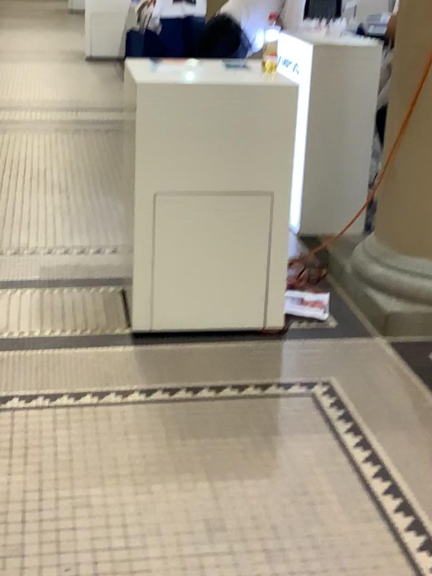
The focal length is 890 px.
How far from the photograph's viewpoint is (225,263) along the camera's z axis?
3395 millimetres

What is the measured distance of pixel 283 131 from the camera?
3.21 metres

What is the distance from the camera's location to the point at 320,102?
14.7 ft

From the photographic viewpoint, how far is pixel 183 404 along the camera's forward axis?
118 inches

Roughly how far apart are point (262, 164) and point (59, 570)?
1623 mm

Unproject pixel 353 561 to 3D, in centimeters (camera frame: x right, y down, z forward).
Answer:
(34, 68, 231)

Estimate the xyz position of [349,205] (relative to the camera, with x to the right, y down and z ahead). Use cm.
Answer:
(69, -43, 461)

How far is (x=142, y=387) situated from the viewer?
307 cm

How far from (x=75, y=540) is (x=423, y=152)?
203 centimetres

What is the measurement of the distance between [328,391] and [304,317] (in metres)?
0.77

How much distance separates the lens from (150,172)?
317 centimetres

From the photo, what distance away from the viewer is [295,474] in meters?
2.64

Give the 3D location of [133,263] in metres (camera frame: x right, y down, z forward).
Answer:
(-0.31, -0.09, 3.31)

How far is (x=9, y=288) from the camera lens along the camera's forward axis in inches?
150

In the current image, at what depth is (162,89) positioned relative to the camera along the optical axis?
10.2ft
